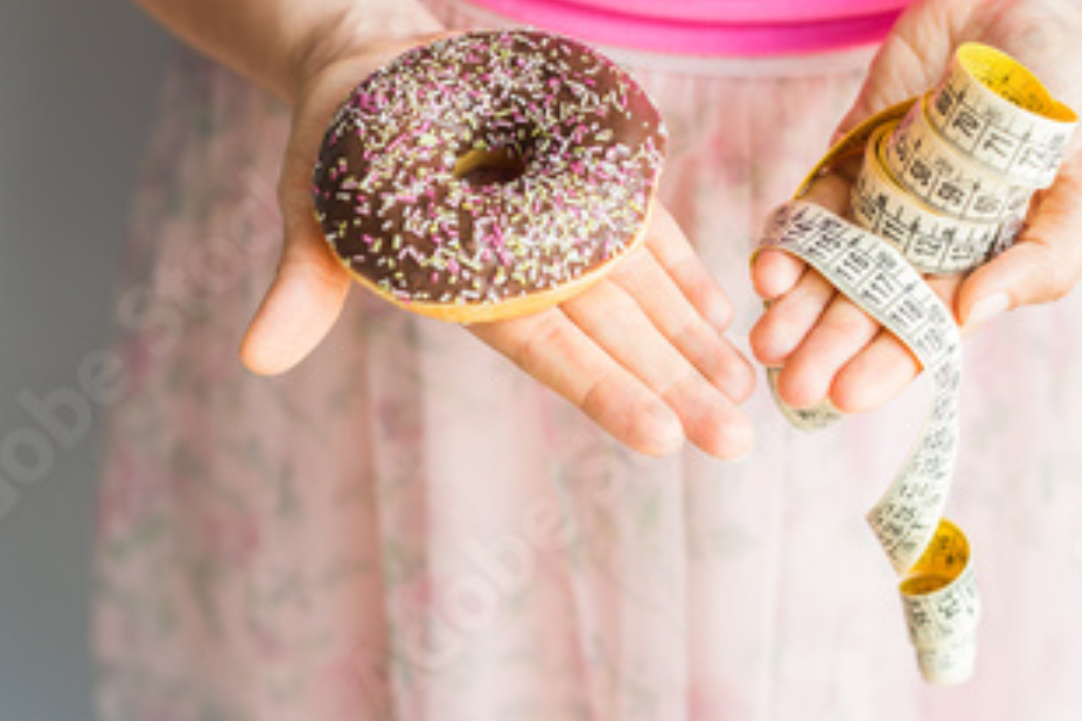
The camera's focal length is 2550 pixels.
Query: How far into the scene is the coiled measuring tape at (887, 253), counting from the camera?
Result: around 0.635 meters
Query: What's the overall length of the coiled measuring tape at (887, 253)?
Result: around 0.156 meters
